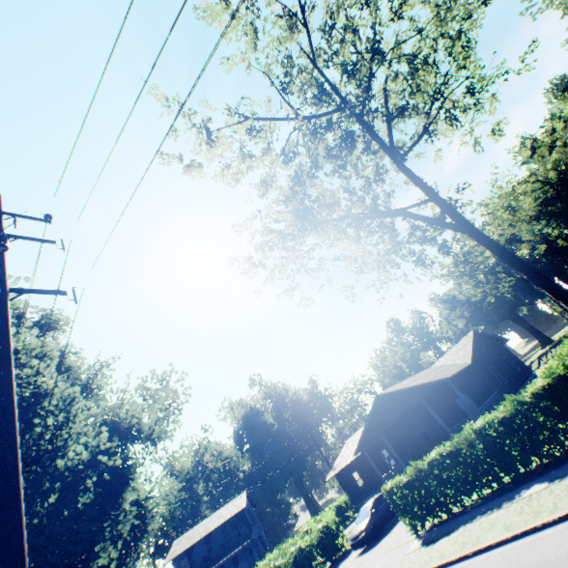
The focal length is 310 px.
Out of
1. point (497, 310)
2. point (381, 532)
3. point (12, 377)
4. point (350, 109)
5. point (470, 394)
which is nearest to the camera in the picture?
point (12, 377)

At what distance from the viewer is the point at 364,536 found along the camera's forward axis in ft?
59.6

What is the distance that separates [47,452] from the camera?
1368 cm

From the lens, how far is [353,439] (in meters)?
37.1

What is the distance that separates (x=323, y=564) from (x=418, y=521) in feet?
41.6

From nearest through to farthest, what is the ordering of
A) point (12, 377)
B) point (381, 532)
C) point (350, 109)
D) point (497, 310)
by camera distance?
point (12, 377)
point (350, 109)
point (381, 532)
point (497, 310)

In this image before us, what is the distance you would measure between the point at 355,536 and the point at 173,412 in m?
13.9

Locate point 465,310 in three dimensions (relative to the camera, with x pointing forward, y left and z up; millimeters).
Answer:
(76598, -45387, -6600)

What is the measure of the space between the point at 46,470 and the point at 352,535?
17.1 meters

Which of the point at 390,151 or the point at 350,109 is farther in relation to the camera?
the point at 390,151

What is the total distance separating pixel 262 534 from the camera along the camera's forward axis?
150ft

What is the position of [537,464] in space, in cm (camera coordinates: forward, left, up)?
(1086, -904, -641)

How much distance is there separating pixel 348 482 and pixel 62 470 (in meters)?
28.3

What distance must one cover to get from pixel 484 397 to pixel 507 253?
1514 cm

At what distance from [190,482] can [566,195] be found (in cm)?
8975

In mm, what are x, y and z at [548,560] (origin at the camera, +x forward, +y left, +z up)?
(6503, -5649, -5904)

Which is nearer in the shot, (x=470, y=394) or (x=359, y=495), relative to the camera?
(x=470, y=394)

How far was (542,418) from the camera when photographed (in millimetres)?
10634

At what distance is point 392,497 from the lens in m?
14.3

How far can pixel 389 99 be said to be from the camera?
16447 millimetres

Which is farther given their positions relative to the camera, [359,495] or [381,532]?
[359,495]

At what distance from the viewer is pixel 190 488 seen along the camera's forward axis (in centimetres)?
7419

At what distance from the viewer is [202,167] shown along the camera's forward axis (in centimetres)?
1616
